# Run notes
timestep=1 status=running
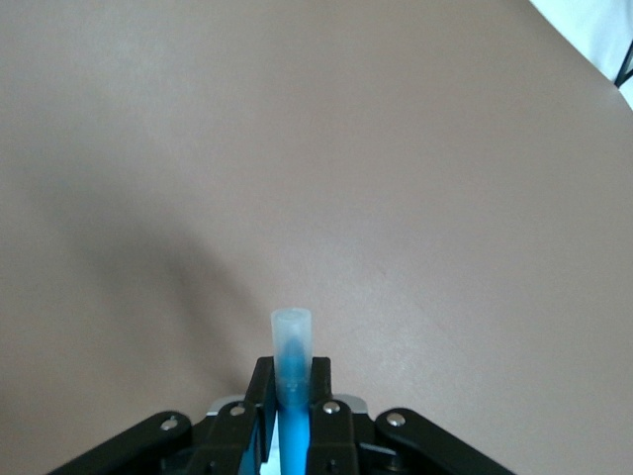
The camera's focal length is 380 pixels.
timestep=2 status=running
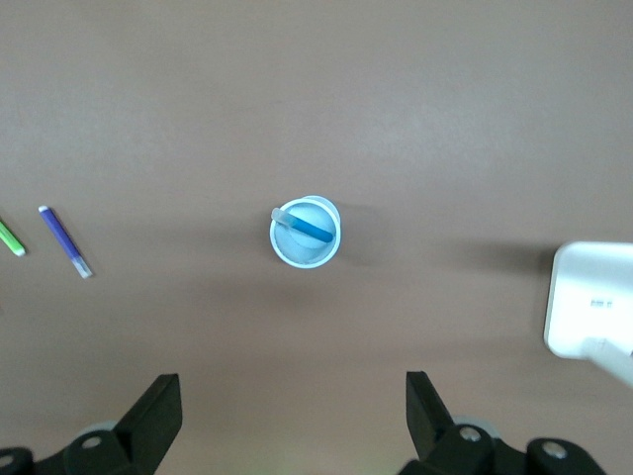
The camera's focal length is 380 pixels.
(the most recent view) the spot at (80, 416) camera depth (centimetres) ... 68.5
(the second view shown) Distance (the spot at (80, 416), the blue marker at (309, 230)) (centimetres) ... 55.5
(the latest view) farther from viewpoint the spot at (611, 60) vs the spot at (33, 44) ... spot at (33, 44)
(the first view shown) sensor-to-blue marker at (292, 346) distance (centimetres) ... 14.3
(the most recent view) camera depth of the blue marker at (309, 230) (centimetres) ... 53.2
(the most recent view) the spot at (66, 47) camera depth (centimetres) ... 57.7
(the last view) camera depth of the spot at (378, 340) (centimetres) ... 60.1
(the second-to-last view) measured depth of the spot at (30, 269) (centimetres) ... 32.0
